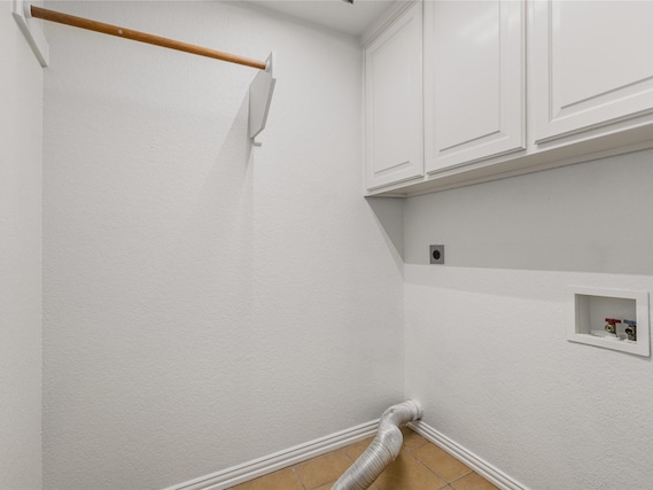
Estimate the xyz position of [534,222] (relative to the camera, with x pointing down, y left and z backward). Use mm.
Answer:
(-94, -849, -1285)

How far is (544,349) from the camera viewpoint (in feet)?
4.09

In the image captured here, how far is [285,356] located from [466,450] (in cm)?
100

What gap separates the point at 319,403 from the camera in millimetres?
1686

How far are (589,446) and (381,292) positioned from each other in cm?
106

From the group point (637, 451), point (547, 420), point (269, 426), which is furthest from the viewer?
point (269, 426)

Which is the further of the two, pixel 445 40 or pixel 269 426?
pixel 269 426

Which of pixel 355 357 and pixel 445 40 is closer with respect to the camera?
pixel 445 40

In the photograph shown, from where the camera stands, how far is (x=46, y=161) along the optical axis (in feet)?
3.94

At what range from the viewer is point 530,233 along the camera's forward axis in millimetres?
1297

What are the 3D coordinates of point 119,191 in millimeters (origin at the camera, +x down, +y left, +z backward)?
(-218, 834, -1303)

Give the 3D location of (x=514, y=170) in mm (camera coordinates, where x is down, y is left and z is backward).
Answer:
(-311, -787, -1317)

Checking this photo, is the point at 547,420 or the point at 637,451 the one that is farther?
the point at 547,420

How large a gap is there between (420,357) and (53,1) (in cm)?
230

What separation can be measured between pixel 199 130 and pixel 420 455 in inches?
74.8

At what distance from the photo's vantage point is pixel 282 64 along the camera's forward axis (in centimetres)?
162

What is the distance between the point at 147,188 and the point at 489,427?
185 cm

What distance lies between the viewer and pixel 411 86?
147cm

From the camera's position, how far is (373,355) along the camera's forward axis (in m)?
1.84

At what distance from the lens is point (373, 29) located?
1699 mm

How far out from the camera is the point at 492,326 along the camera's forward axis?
1.44 metres

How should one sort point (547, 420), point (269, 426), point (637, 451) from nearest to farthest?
point (637, 451), point (547, 420), point (269, 426)

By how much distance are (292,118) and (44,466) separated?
1.76 meters
